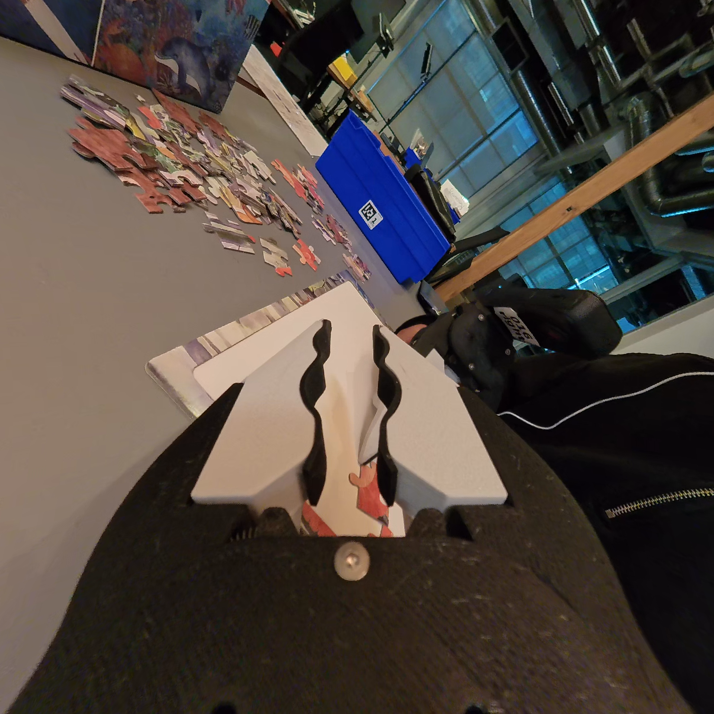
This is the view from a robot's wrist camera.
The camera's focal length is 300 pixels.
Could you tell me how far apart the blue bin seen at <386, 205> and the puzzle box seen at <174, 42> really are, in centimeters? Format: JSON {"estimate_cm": 34.6}
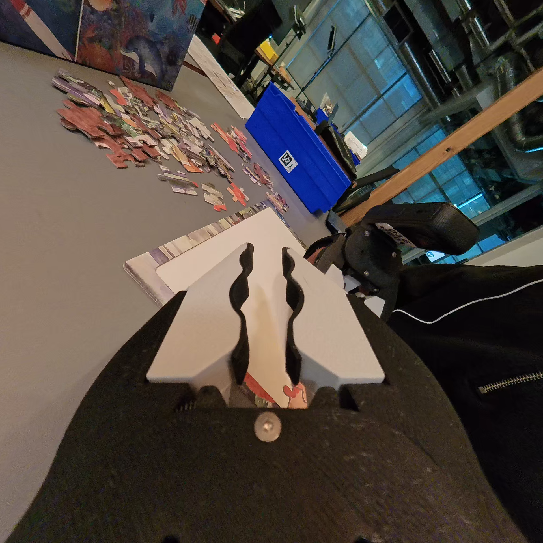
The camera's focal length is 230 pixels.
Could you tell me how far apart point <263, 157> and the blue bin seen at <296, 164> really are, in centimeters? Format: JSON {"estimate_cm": 7.9}
